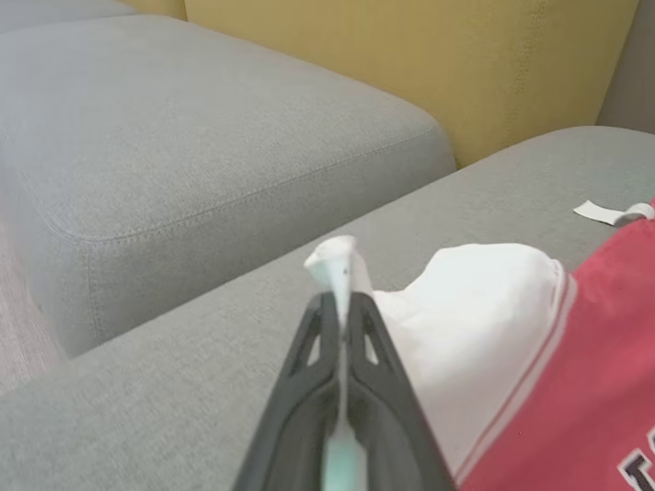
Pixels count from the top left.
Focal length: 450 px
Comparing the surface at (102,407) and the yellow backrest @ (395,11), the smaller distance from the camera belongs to the surface at (102,407).
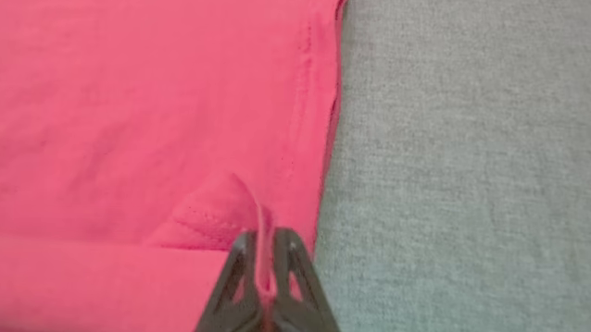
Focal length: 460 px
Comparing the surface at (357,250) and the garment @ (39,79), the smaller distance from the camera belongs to the surface at (357,250).
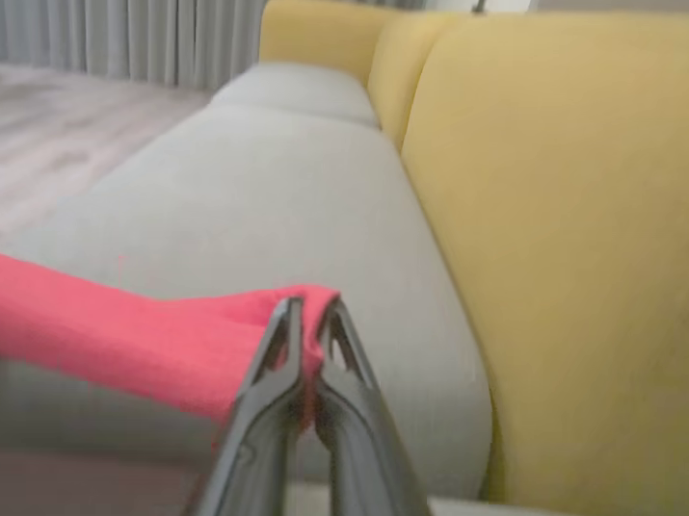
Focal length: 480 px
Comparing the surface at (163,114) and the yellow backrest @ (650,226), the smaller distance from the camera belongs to the yellow backrest @ (650,226).
